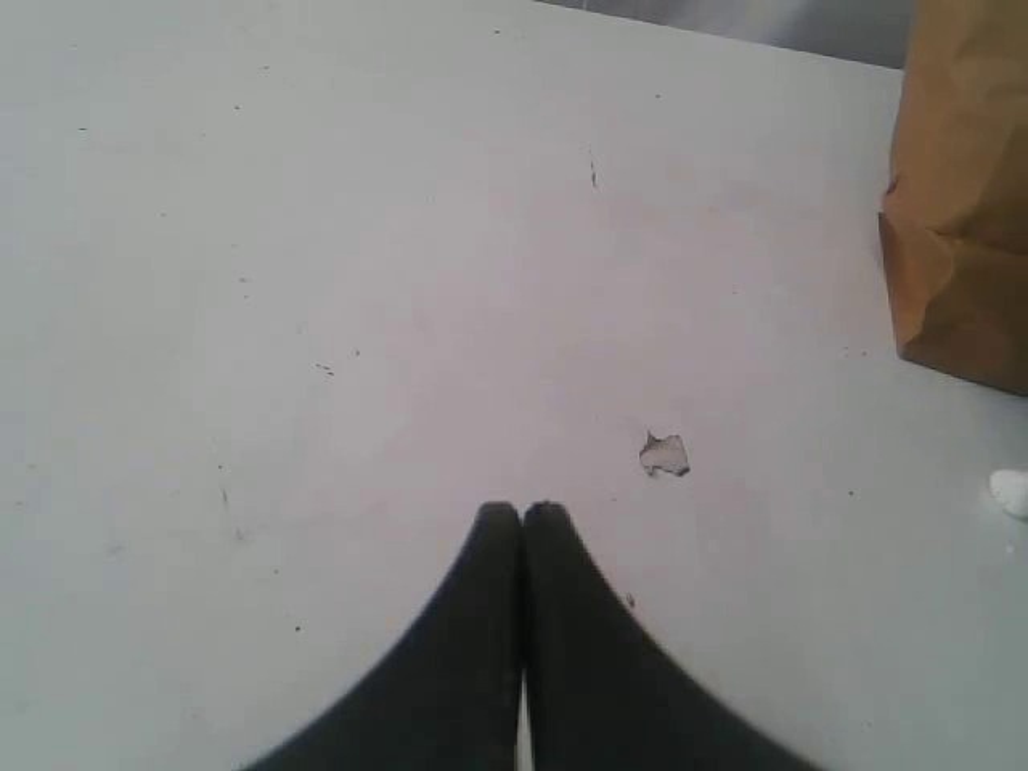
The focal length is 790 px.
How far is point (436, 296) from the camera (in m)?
0.367
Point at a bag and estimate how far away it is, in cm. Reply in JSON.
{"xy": [954, 217], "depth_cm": 36.2}
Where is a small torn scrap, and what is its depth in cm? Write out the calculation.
Position in the image: (662, 453)
Edges: (640, 454), (685, 454)
Size in the image = 685 - 640 = 45 px
True size: about 1.9 cm
Depth = focal length * true size / size in the image = 790 * 1.9 / 45 = 33.4 cm
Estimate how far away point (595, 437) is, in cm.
31.9
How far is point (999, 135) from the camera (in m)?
0.341
